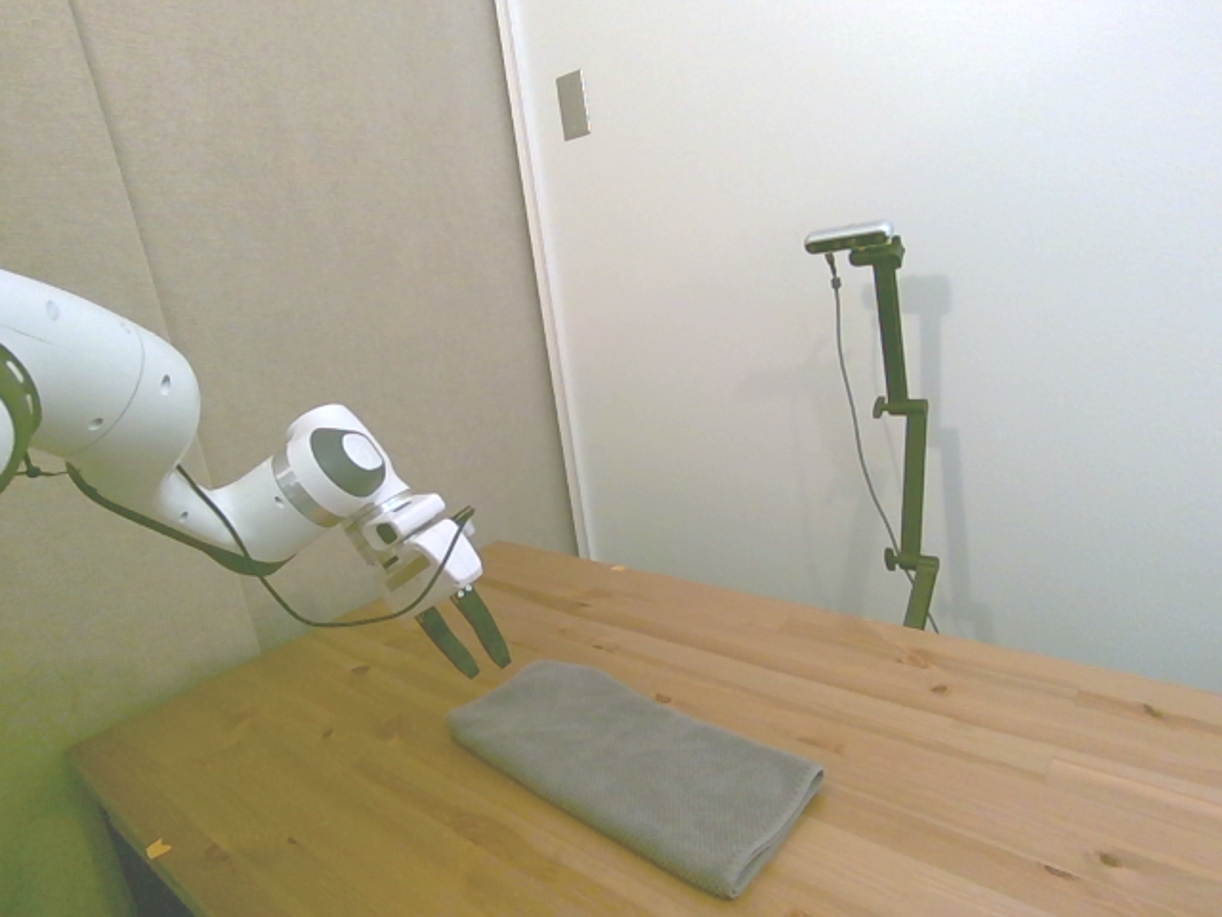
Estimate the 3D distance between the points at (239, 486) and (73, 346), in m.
0.285
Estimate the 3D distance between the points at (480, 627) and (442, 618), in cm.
10.0
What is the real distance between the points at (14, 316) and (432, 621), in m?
0.539
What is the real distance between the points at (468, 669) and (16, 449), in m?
0.568
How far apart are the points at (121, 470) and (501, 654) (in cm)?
41.8
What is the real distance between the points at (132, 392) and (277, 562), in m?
0.288
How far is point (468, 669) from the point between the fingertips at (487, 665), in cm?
4.1
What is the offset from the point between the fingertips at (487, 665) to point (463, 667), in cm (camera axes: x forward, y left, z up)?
2.5, 3.3, -0.9
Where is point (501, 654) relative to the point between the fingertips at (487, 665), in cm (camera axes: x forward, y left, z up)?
-3.8, -2.1, 2.3
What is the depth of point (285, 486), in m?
0.731
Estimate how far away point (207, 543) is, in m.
0.717
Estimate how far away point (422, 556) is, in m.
0.815
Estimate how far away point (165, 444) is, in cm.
56.5
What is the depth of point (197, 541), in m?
0.708
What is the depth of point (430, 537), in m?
0.788
